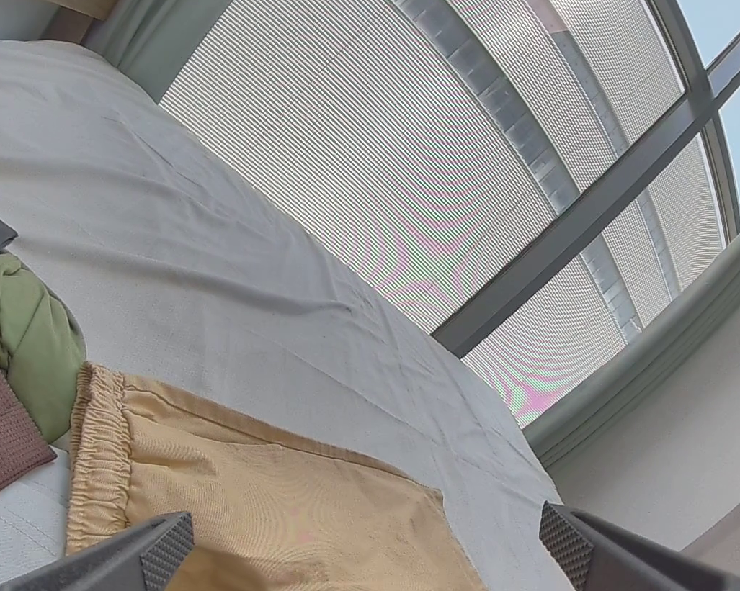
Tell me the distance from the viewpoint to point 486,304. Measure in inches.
Point 486,304 sits about 58.3 in away.

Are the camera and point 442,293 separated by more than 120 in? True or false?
False.

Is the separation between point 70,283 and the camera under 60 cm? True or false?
True.

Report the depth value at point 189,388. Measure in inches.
It's 11.9 in away.

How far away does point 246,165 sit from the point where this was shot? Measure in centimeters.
107.4 cm from the camera.

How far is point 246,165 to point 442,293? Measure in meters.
It comes to 0.862 m.

